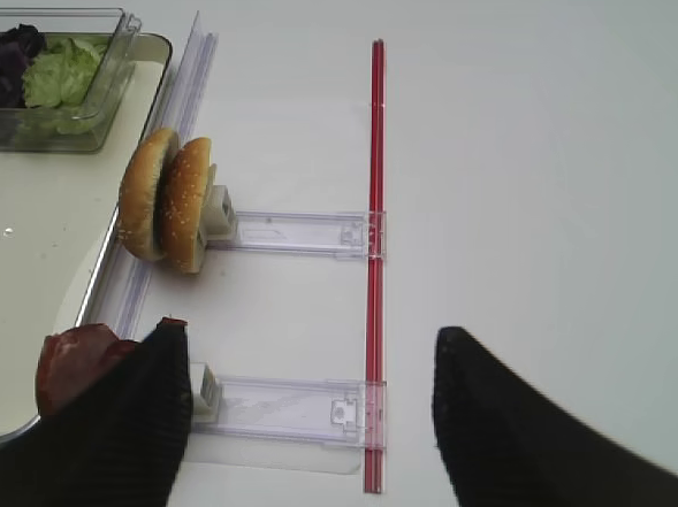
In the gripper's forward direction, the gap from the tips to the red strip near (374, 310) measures 22cm.
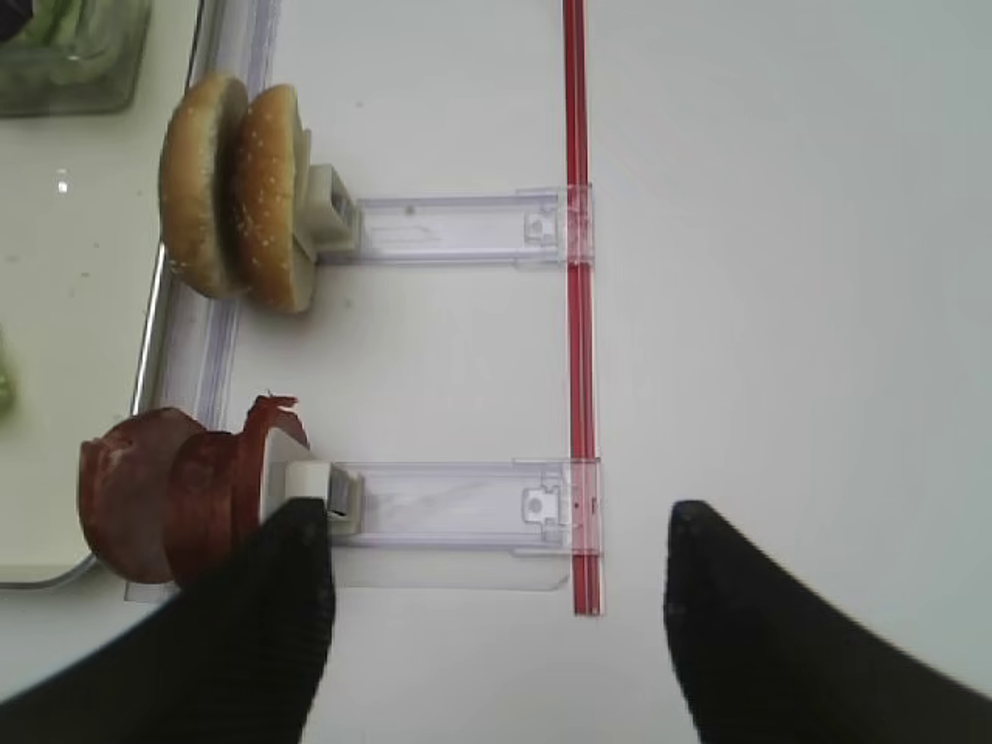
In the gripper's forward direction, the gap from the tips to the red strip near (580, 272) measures 24cm.
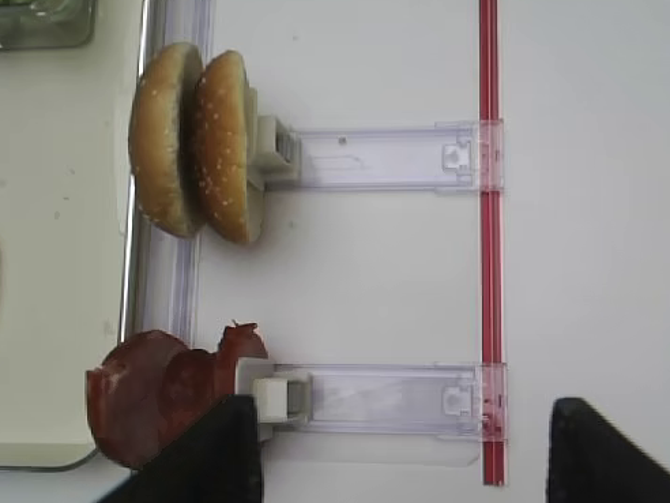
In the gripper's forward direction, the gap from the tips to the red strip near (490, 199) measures 24cm.
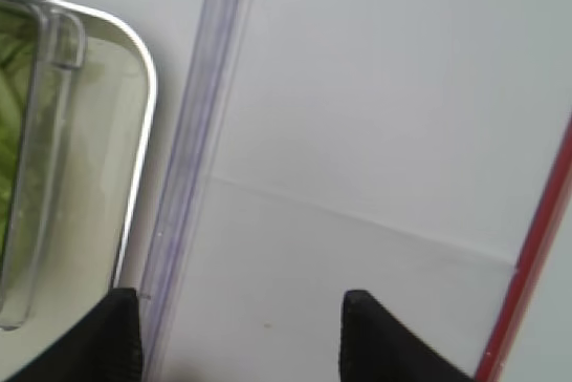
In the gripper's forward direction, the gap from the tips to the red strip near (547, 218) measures 12cm.
